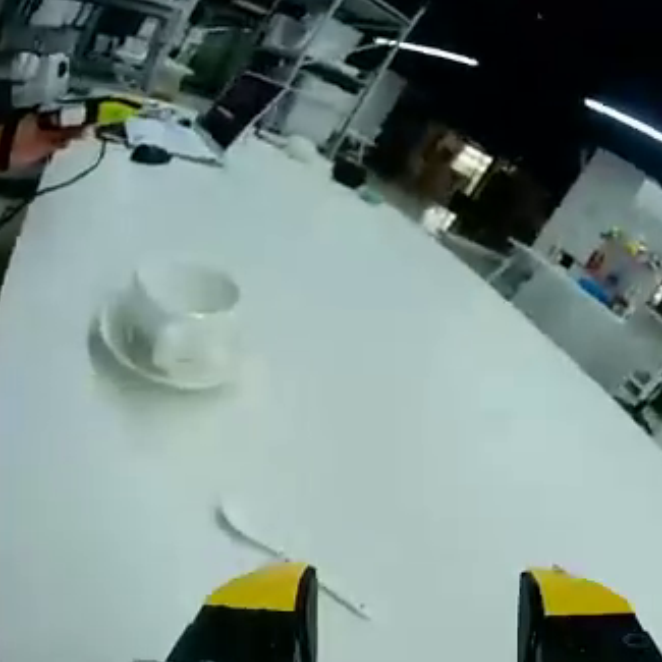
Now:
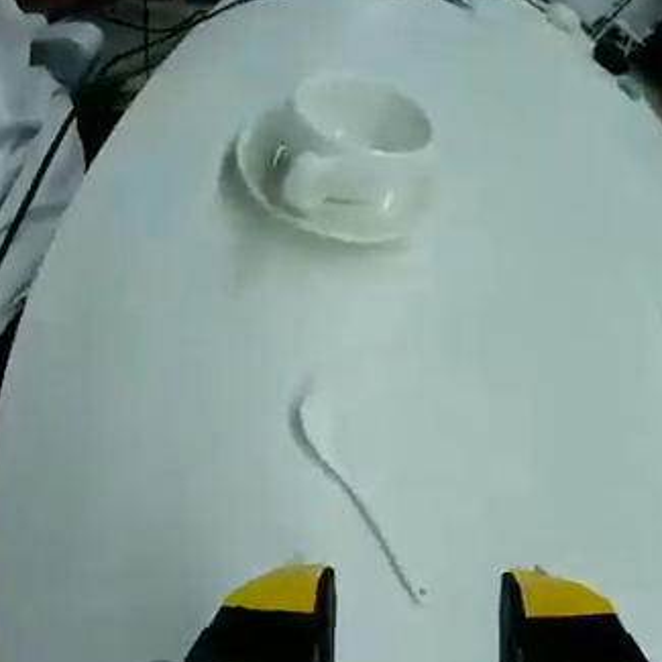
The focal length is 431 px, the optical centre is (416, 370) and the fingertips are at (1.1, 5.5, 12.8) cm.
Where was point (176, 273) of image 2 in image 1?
[87, 435]
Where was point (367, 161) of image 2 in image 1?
[197, 324]
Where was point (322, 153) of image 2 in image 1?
[170, 324]
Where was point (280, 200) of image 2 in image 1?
[149, 366]
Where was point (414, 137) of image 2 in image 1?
[227, 297]
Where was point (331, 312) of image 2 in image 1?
[210, 441]
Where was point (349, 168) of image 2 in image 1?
[187, 332]
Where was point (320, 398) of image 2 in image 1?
[231, 503]
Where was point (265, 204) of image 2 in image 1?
[136, 370]
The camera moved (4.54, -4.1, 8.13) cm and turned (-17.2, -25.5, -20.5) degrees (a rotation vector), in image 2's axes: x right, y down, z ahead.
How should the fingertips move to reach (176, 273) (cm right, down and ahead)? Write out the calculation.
In image 1: (87, 435)
Lens distortion: too large to triangulate
Estimated depth ≈ 22.3 cm
Right of the camera ≈ -14.2 cm
Down from the camera ≈ -5.7 cm
From the fingertips = (right, down, depth) − fingertips = (-14.2, -5.7, 22.3) − (1.1, 5.5, 12.8) = (-15.3, -11.2, 9.5) cm
Would closing now pinch that exact spot? no
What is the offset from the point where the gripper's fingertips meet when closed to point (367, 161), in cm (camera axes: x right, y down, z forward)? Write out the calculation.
In image 1: (197, 324)
Lens distortion: too large to triangulate
Estimated depth ≈ 23.0 cm
Right of the camera ≈ -2.8 cm
Down from the camera ≈ -12.2 cm
From the fingertips = (right, down, depth) − fingertips = (-2.8, -12.2, 23.0) − (1.1, 5.5, 12.8) = (-3.9, -17.7, 10.2) cm
Would closing now pinch that exact spot? no
